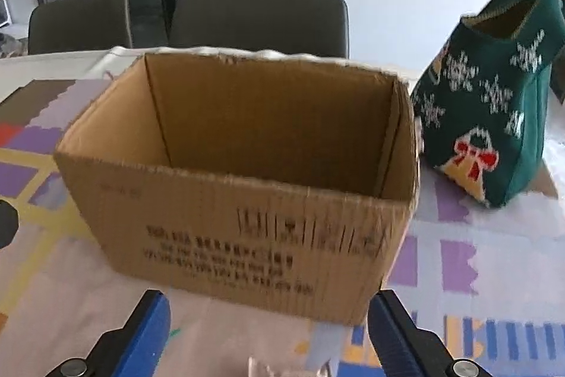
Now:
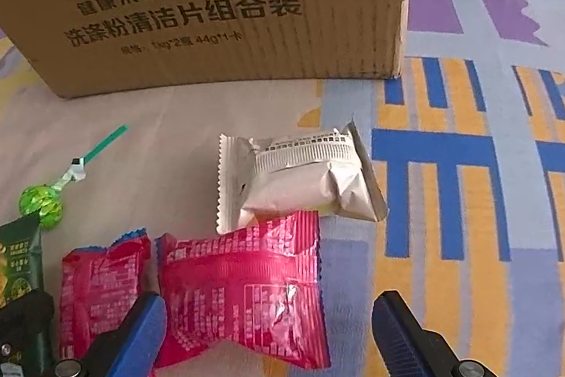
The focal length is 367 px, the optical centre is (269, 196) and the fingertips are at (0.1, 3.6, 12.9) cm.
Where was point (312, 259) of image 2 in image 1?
out of view
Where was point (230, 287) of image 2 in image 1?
out of view
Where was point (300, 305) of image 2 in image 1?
out of view
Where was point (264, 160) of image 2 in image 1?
out of view
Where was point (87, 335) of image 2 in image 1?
out of view
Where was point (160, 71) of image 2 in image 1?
[204, 288]
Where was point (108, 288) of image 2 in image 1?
out of view
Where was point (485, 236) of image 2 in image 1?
out of view
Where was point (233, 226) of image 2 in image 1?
out of view
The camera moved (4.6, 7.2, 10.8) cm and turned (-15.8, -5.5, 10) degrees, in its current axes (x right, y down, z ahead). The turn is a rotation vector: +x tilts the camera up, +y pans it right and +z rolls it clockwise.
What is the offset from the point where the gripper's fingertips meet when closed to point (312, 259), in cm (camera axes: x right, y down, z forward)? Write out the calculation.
Match in image 1: out of view, so can't triangulate
Estimated depth ~ 12.6 cm
Right of the camera = (x - centre x) * depth / focal length = (312 - 269) * 12.6 / 367 = 1.5 cm
Down from the camera = (y - centre y) * depth / focal length = (259 - 196) * 12.6 / 367 = 2.2 cm
From the fingertips = (right, down, depth) - fingertips = (1.5, 2.2, 12.6) - (0.1, 3.6, 12.9) = (1.4, -1.4, -0.3) cm
Between the fingers? maybe
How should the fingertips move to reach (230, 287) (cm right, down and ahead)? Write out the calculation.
Match in image 1: out of view, so can't triangulate
Estimated depth ~ 11.7 cm
Right of the camera = (x - centre x) * depth / focal length = (230 - 269) * 11.7 / 367 = -1.2 cm
Down from the camera = (y - centre y) * depth / focal length = (287 - 196) * 11.7 / 367 = 2.9 cm
From the fingertips = (right, down, depth) - fingertips = (-1.2, 2.9, 11.7) - (0.1, 3.6, 12.9) = (-1.3, -0.7, -1.2) cm
Between the fingers? yes
